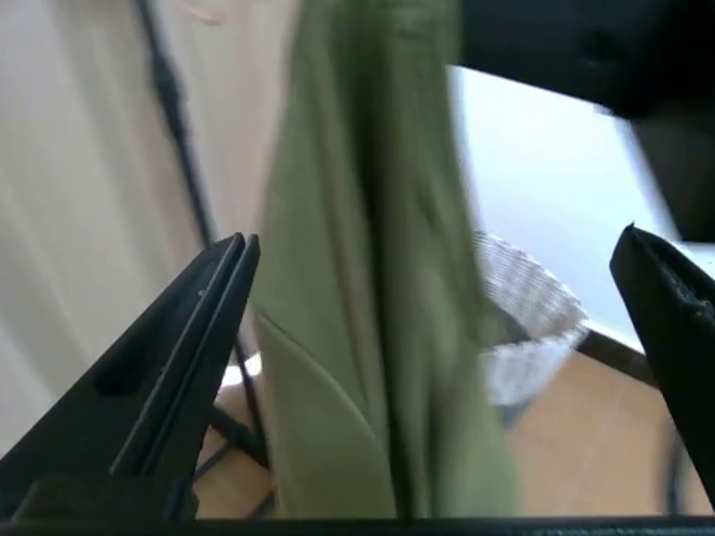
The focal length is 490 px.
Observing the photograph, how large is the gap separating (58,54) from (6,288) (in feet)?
1.202

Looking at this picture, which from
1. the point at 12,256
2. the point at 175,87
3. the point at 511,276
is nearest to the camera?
the point at 175,87

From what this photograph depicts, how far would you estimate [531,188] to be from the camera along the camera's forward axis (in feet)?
4.050

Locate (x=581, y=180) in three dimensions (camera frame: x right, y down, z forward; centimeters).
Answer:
(54.6, -21.3, 113.9)

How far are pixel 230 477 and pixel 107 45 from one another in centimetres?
83.5

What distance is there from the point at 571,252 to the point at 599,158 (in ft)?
0.831

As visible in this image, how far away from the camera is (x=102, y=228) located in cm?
86.6

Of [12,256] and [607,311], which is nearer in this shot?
[12,256]

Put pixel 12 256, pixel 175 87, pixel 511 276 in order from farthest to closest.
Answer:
pixel 511 276 > pixel 12 256 > pixel 175 87

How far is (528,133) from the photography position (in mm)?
1174

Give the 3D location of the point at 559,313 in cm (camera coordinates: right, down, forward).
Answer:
(38.3, 8.6, 89.2)

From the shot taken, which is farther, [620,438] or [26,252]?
[620,438]

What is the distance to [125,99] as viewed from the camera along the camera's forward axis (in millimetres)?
807

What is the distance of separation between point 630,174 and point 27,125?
1.141 metres

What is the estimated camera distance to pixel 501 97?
1.182 metres

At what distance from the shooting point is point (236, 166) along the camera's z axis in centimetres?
99.9

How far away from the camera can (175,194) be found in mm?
927

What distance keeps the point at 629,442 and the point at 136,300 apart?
1109 mm

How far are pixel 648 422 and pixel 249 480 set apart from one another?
3.058 feet

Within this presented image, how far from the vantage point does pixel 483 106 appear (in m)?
1.224

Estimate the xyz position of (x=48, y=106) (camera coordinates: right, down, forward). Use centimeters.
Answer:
(-45.0, -23.7, 74.3)

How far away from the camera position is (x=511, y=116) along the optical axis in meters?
1.186

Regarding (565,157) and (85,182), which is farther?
(565,157)
